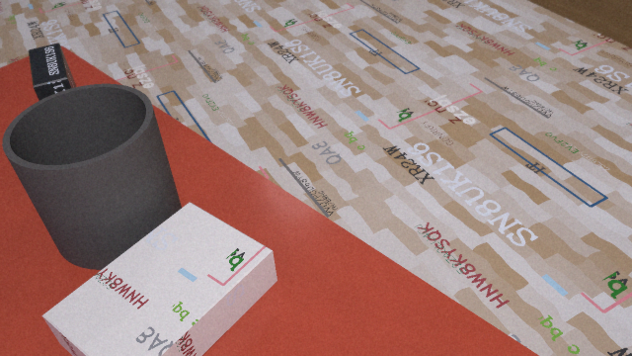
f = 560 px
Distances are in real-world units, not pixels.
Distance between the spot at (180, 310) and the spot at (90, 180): 3.2 inches
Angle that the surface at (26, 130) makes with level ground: 90 deg
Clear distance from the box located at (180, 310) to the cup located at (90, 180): 0.4 inches
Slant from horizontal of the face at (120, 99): 90 deg
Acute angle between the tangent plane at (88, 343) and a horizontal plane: 0 deg
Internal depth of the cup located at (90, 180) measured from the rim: 3.0 inches
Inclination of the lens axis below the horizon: 41 deg
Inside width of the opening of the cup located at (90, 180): 2.8 inches
